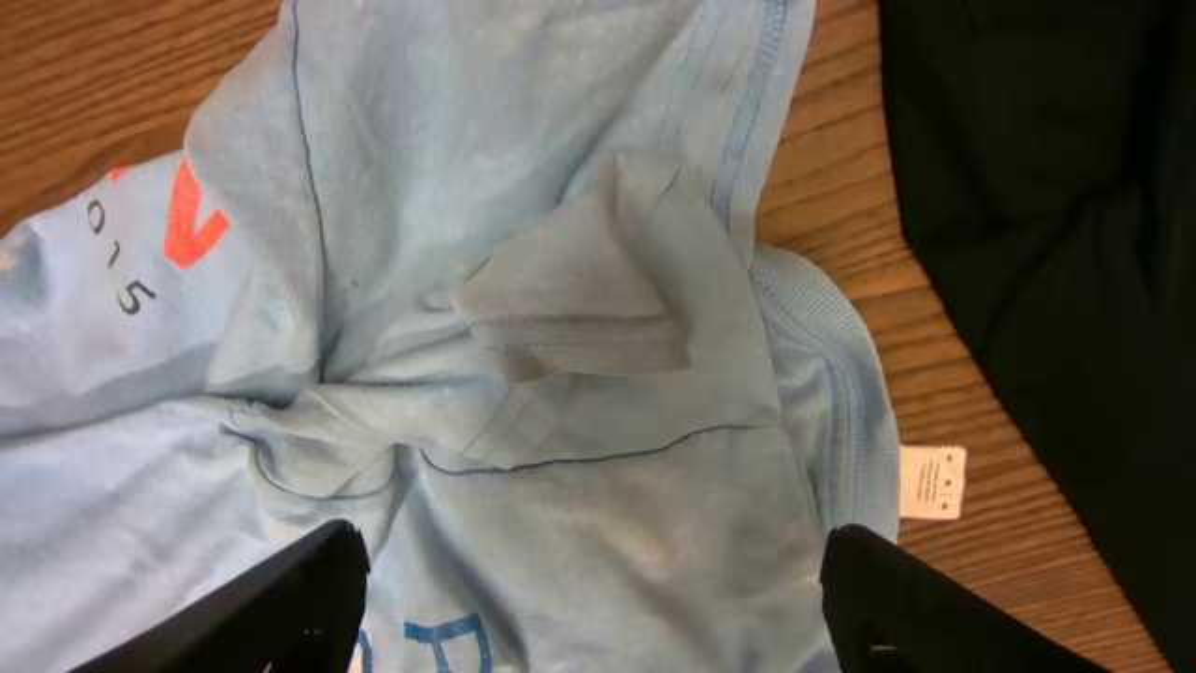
Along the camera's viewing axis, the small white tag @ (931,464) is 8 in out.
In this image, the depth of the cloth @ (417,316) is roughly 8 in.
